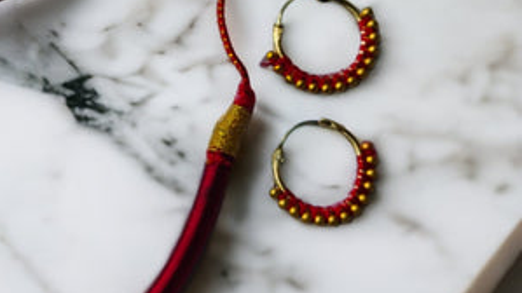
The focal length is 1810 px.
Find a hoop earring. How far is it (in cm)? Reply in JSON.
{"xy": [330, 77], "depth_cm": 49.8}
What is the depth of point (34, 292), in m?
0.489
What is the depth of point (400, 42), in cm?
50.4
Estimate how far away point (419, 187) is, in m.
0.493
